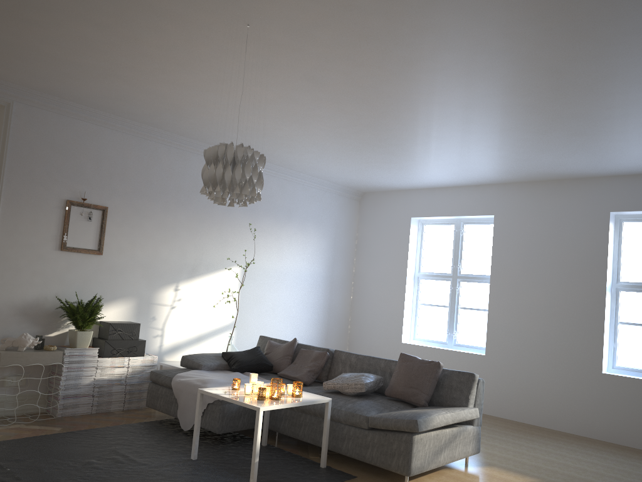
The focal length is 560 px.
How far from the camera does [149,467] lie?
12.3 ft

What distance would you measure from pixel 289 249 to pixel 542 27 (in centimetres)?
470

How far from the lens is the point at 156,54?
3780 mm

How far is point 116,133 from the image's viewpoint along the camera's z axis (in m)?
5.45

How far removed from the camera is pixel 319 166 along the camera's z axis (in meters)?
6.76

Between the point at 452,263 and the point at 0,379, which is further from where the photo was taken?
the point at 452,263

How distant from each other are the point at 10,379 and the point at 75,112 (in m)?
2.42

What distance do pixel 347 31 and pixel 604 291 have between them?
430cm

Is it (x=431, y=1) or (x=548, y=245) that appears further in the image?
(x=548, y=245)

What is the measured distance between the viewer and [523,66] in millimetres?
3473

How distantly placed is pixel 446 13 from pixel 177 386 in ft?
11.7

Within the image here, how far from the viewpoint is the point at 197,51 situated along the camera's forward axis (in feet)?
12.0

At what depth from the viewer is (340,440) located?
4.14 metres

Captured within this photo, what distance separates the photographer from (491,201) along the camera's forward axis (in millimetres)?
6894

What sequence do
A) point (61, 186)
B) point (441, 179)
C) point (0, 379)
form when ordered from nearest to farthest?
1. point (0, 379)
2. point (61, 186)
3. point (441, 179)

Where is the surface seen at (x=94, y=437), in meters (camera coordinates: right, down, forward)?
(-1.76, 1.46, 4.31)

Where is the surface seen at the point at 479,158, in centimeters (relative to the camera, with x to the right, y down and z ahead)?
(164, -94, 573)

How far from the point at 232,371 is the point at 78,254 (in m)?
1.81

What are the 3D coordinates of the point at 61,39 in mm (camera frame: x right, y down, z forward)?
(-1720, -1388, 3680)

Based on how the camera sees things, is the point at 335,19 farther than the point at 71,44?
No

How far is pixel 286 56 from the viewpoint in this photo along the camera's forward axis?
11.9 feet

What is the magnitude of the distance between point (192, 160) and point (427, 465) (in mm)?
3960

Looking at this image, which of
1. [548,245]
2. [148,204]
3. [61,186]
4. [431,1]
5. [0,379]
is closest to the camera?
[431,1]
